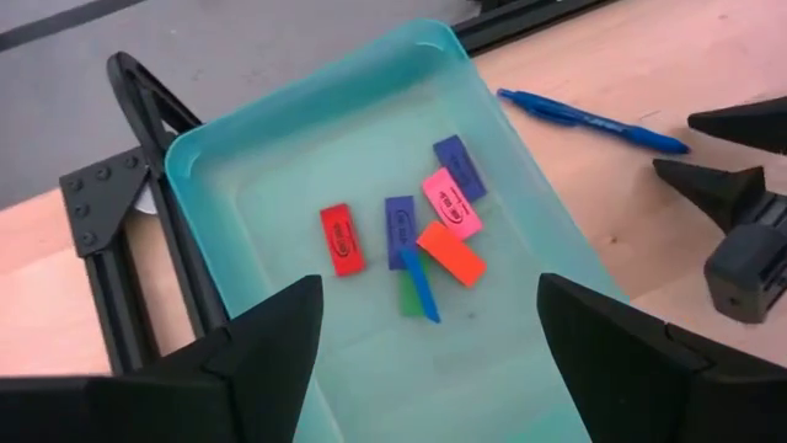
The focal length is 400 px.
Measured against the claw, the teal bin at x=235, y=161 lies left.
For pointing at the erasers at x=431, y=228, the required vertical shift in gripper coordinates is down.
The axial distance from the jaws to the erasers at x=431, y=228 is 149 millimeters.
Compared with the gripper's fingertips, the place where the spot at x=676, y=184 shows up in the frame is higher.
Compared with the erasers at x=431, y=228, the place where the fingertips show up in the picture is lower.
